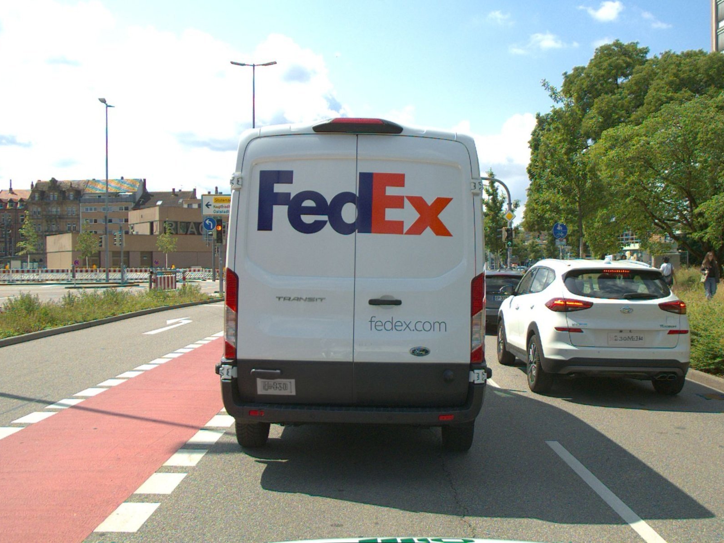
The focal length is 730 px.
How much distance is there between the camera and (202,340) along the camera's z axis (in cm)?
1481

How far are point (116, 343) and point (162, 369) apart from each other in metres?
3.76

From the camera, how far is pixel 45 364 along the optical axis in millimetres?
10931

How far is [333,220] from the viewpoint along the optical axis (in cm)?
526

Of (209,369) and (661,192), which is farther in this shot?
(661,192)

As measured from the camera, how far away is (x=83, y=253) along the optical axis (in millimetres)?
68357

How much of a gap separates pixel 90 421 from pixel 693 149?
2968cm

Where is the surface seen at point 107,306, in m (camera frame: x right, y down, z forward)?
(-6.86, 0.89, 19.85)

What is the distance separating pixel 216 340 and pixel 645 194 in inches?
833

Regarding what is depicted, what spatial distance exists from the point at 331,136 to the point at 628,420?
4414 mm

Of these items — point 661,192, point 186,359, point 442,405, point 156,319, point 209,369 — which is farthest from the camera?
point 661,192

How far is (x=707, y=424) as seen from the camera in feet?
24.1

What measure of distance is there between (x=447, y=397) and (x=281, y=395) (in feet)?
3.86

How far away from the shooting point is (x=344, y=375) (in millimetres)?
5213

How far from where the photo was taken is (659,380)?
30.7 feet

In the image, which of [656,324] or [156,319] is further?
[156,319]

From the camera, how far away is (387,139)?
532 centimetres

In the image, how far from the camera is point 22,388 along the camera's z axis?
8.94m

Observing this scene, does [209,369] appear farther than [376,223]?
Yes

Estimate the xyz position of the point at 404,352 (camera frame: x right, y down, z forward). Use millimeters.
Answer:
(303, 550, 5205)

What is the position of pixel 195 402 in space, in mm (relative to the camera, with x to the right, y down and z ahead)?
(-1875, 1400, 8264)

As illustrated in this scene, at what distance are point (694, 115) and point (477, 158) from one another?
27400 mm

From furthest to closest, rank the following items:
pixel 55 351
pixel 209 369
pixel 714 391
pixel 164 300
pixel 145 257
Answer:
pixel 145 257
pixel 164 300
pixel 55 351
pixel 209 369
pixel 714 391
